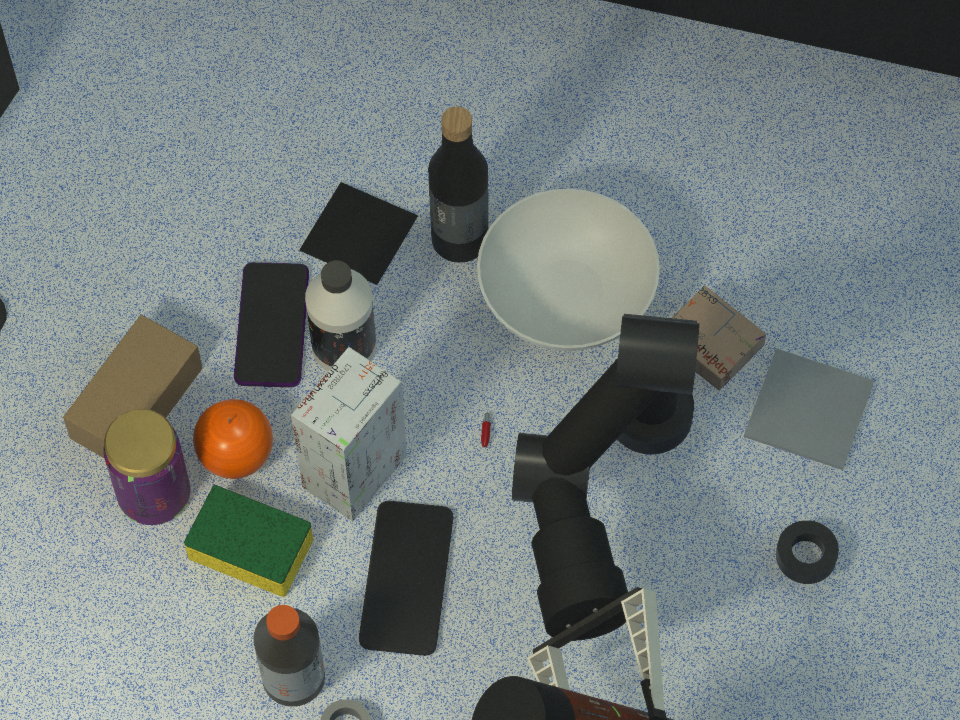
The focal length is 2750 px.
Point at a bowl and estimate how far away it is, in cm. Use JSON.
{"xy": [567, 268], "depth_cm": 284.8}
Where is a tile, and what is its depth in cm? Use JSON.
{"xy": [809, 409], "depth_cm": 276.9}
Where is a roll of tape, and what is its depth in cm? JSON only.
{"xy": [813, 536], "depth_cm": 269.6}
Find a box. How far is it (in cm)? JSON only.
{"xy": [134, 381], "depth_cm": 273.8}
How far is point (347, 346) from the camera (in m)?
2.743
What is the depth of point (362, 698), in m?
2.638
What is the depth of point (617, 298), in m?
2.828
